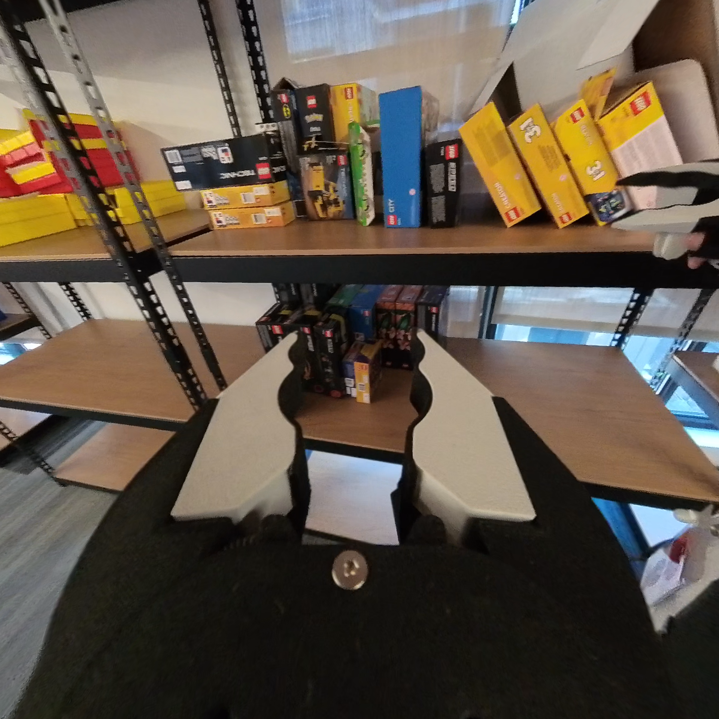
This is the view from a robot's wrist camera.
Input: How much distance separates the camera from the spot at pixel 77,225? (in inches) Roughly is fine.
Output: 41in
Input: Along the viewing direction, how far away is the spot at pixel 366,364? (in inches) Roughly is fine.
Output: 34in
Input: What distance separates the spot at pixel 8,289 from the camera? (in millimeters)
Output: 1708mm
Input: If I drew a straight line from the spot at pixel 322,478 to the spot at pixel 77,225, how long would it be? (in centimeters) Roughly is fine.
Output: 134cm
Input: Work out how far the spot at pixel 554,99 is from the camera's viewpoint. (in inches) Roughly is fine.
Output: 24in
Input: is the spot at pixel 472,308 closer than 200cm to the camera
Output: yes
